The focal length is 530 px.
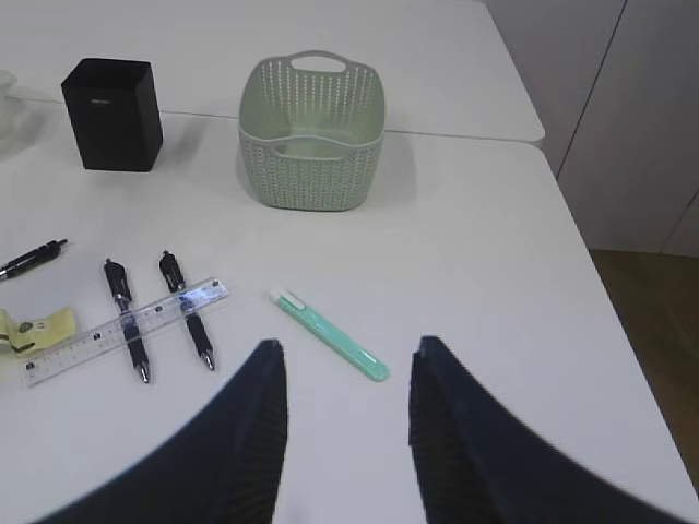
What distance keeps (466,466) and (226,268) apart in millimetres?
457

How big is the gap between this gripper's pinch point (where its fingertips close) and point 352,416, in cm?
30.0

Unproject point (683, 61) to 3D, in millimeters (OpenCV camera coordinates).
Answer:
(782, -423, 1273)

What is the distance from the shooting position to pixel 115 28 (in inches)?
36.40

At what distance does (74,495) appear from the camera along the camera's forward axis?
347 mm

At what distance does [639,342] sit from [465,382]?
1.537m

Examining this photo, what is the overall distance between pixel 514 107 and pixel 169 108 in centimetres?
49.7

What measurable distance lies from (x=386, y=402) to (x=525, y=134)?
19.02 inches

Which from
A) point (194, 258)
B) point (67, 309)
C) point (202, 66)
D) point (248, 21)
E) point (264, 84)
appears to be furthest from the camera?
point (248, 21)

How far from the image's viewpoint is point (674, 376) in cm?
134.3

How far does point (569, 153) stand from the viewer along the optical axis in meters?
1.465

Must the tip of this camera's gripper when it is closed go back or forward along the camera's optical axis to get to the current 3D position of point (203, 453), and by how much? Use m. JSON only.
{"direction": "back", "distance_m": 0.047}

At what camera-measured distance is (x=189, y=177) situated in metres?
0.620

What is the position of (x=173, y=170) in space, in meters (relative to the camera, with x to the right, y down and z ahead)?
(-0.208, -0.082, 0.628)

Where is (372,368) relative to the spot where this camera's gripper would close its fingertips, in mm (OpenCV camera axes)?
(19, 76, 307)

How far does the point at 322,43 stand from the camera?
0.938 meters

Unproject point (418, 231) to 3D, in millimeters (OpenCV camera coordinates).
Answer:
(72, -10, 573)

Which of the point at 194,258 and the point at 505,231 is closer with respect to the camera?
the point at 194,258

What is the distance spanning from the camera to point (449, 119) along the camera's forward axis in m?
0.766

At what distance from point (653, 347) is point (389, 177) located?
1.124 meters

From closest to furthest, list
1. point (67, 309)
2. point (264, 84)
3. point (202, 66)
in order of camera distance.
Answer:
point (67, 309), point (264, 84), point (202, 66)

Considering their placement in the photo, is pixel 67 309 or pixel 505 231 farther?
pixel 505 231

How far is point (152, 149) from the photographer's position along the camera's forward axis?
626 millimetres

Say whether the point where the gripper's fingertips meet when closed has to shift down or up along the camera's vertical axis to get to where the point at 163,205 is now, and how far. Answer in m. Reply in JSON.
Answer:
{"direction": "up", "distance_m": 0.063}

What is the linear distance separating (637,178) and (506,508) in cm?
165.6

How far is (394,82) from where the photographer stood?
84.3cm

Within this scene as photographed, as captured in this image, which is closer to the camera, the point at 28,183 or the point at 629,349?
the point at 629,349
